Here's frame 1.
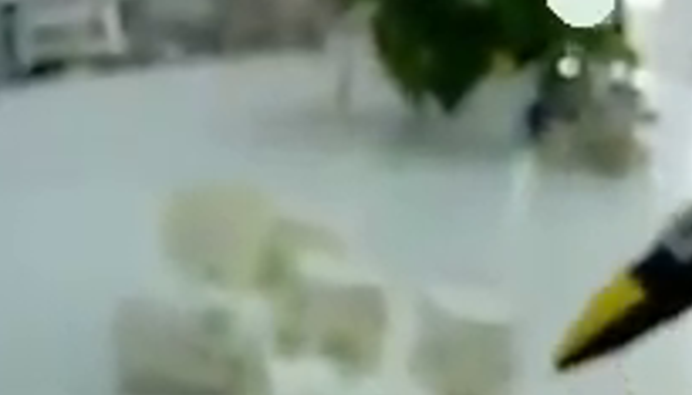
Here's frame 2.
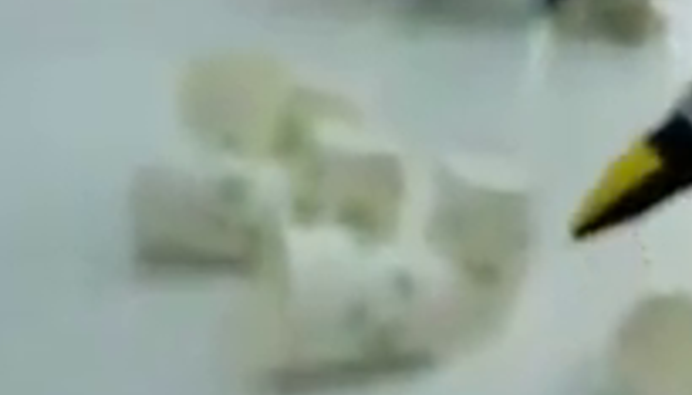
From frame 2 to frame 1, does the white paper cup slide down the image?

Yes.

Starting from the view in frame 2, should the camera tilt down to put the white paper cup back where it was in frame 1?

No.

